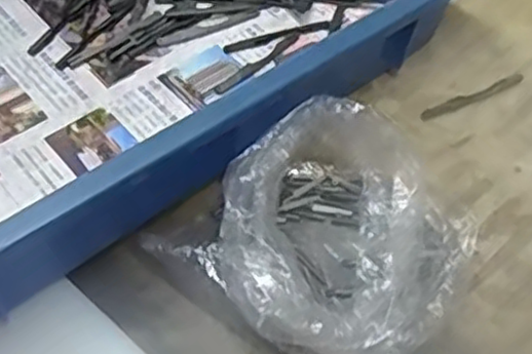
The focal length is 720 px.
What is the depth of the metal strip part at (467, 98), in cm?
48.6
